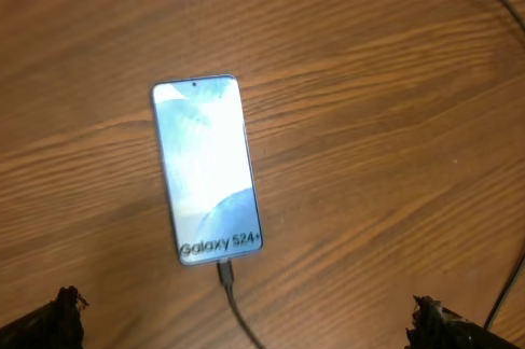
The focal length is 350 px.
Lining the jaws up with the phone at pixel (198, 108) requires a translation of 4.5 cm to the left and 0.6 cm up.
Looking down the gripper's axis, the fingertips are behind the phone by 23.3 cm.
